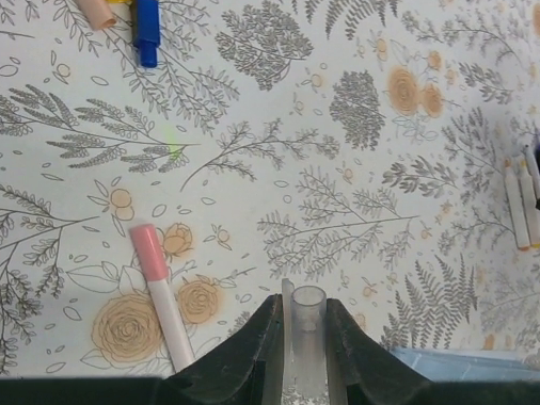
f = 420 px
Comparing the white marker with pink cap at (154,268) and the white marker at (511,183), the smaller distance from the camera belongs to the white marker with pink cap.
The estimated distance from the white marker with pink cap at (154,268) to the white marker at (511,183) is 0.41 m.
